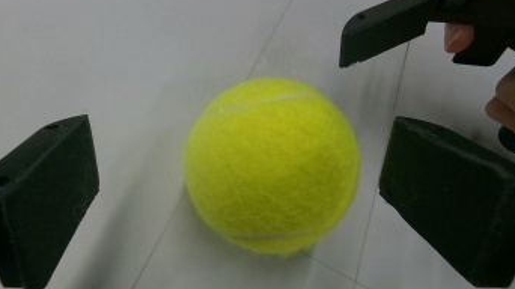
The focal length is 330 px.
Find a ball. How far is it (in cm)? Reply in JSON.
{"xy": [273, 164], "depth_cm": 9.9}
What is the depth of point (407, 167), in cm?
8.2
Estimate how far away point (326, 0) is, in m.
0.25
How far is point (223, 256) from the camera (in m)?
0.14
